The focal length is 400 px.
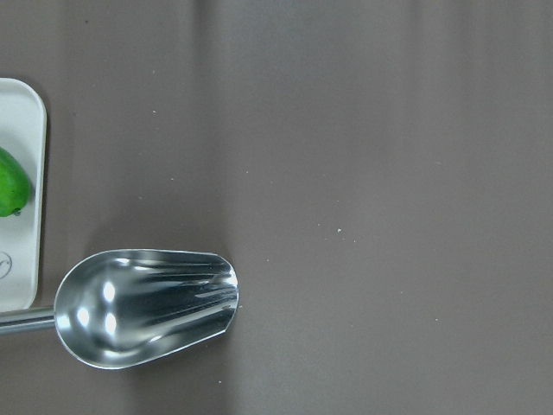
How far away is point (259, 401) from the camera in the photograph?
370mm

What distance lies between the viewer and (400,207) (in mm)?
370

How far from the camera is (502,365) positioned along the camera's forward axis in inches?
14.47

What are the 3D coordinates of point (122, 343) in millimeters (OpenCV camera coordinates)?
(-133, 117, 341)

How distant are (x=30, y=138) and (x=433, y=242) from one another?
0.39 m

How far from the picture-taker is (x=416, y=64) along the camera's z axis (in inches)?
14.59

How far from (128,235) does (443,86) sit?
0.32 metres

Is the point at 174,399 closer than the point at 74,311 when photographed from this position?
No

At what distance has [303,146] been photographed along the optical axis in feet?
1.22

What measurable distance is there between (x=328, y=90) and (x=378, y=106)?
0.160ft

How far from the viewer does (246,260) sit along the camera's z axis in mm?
371

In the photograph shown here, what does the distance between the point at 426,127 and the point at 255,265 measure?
20.4cm

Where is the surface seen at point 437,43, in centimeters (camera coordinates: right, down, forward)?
(14.9, -15.1, 37.1)

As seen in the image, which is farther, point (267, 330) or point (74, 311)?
point (267, 330)

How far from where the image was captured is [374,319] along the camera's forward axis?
36.9cm

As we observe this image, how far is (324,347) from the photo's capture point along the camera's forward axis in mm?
369

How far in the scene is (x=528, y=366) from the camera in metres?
0.37

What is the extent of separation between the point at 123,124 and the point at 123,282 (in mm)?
145

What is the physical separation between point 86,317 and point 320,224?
21.8 centimetres

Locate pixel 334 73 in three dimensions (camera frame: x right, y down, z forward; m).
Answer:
(0.053, -0.123, 0.371)
